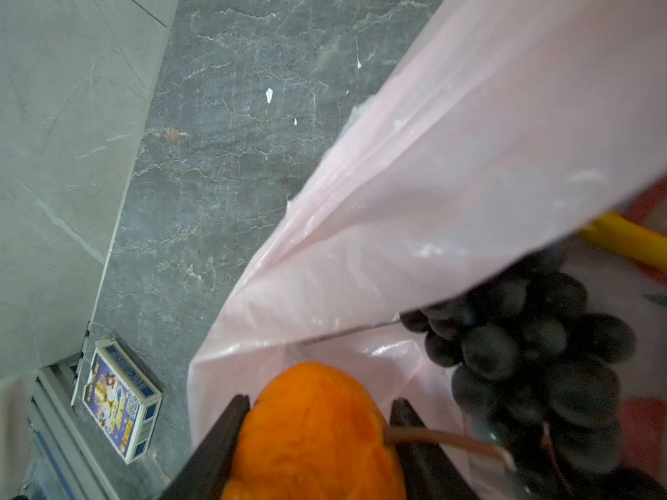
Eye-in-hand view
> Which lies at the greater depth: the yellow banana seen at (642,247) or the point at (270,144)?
point at (270,144)
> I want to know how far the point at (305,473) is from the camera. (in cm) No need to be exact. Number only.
7
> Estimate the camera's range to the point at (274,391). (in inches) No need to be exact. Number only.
3
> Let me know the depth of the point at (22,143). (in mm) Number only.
269
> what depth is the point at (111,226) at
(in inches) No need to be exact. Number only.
14
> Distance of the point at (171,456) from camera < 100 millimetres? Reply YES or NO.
NO.
